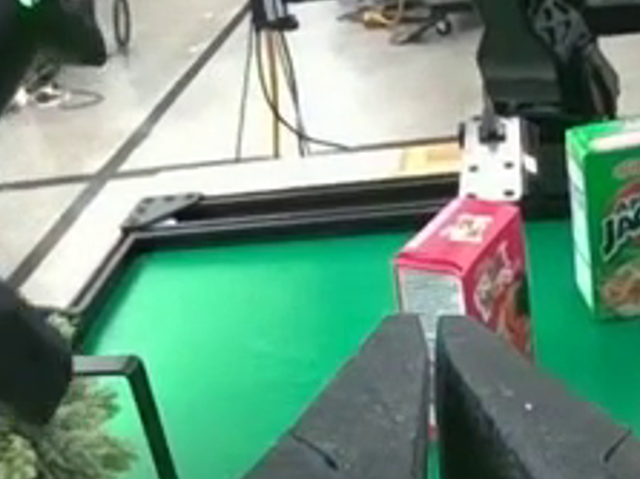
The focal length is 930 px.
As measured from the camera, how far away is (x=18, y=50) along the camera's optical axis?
0.31 m

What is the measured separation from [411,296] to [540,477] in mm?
412

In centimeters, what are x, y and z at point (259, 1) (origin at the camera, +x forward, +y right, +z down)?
(122.5, -7.9, -31.7)

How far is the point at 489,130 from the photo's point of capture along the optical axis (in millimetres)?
829

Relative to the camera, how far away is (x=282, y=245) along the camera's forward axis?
0.77m

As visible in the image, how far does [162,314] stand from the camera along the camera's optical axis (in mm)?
706

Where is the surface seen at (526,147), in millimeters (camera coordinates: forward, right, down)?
(763, 171, -76)

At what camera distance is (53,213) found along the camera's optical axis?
3069 mm

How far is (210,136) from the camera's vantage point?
338.5cm

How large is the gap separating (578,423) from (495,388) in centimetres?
1.0

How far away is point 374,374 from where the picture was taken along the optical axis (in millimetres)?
88

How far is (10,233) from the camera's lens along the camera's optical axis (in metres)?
2.99

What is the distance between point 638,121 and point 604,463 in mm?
528

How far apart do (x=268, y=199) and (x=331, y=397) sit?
2.436 ft

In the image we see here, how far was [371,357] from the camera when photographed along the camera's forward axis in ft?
0.30

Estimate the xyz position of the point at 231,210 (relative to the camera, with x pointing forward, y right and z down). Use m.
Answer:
(0.827, -0.078, -0.026)
